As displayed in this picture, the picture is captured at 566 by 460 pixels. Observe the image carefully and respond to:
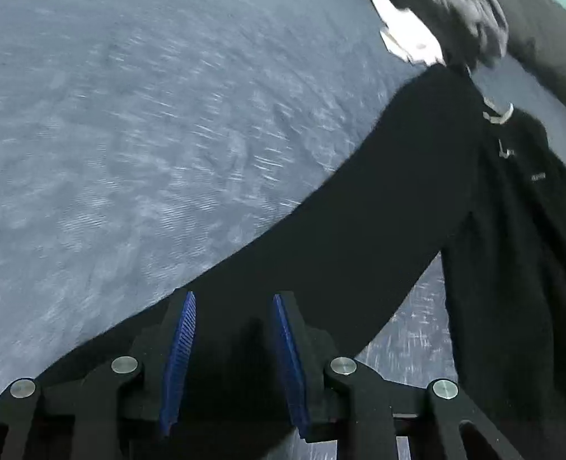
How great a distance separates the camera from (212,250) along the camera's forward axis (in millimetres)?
188

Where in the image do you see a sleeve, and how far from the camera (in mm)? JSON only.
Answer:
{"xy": [344, 227], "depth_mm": 227}

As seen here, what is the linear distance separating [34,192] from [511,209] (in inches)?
17.34

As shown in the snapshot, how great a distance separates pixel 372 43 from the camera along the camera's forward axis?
0.39 metres

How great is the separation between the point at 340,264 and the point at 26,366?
18.3cm

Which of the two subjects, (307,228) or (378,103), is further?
(378,103)

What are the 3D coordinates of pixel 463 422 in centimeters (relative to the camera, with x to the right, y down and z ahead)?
(4.2, 4.3, 6.1)

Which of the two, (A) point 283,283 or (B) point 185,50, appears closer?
(A) point 283,283

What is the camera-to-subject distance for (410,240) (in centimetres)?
24.3

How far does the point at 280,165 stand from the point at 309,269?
0.08 metres

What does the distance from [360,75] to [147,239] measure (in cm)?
28.1

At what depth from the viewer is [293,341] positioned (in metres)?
0.10

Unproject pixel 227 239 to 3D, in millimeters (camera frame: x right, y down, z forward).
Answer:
(-32, 6, 194)

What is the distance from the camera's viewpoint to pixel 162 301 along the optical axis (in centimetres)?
16.3

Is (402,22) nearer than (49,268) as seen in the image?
No

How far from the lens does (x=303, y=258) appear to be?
0.669 ft

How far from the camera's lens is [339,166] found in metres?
0.26

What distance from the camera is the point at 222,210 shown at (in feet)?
0.66
